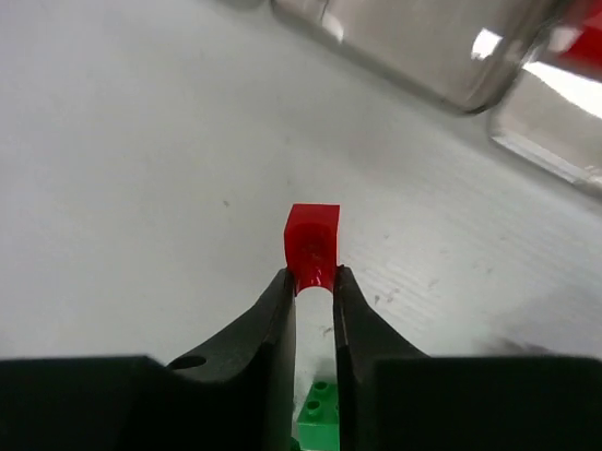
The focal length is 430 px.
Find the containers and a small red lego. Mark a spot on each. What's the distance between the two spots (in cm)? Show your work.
Containers: at (418, 33), depth ≈ 18.7 cm
Small red lego: at (311, 242), depth ≈ 13.3 cm
Difference in the image plane ≈ 9.9 cm
Depth difference = 18.7 - 13.3 = 5.4 cm
Total distance = sqrt(difference in the image plane^2 + depth difference^2) = sqrt(9.9^2 + 5.4^2) = 11.3 cm
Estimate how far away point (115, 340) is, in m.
0.280
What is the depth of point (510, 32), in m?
0.178
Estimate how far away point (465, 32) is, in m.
0.183
